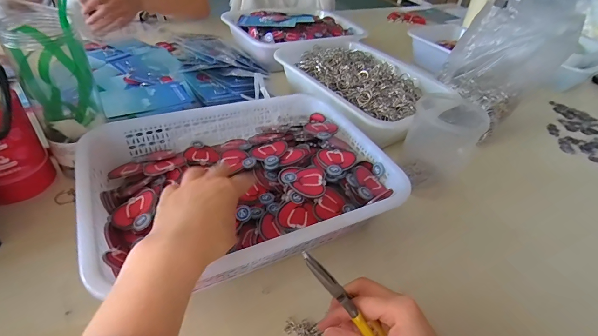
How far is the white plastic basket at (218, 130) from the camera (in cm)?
42.7
